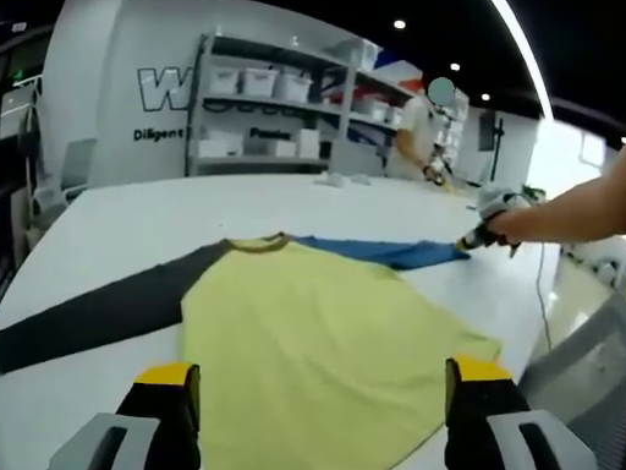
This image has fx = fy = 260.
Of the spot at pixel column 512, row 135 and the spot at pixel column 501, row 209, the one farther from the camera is the spot at pixel column 512, row 135.
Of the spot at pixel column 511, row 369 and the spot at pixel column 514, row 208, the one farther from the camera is the spot at pixel column 514, row 208.
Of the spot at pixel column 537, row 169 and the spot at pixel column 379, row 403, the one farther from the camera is the spot at pixel column 537, row 169.
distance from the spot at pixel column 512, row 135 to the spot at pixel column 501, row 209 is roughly 558 centimeters
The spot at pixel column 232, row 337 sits 26 centimeters from the camera.
